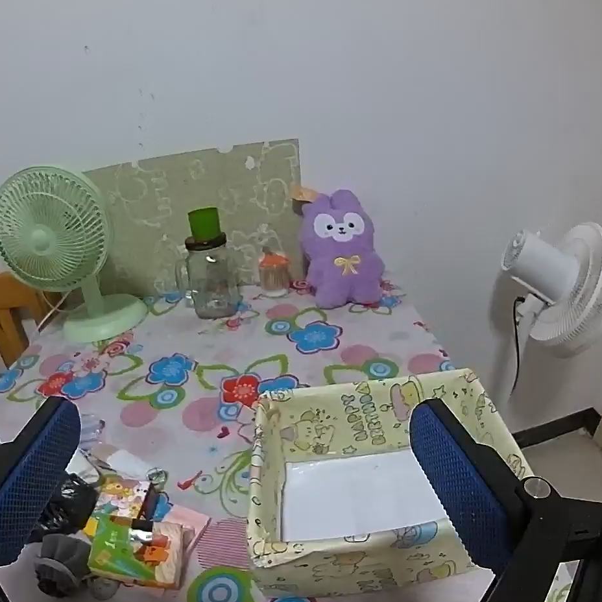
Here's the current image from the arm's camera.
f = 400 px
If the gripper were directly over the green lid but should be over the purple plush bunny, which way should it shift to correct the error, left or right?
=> right
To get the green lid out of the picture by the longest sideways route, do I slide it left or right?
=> right
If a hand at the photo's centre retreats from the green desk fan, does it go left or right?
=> right
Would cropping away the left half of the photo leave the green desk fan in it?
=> no
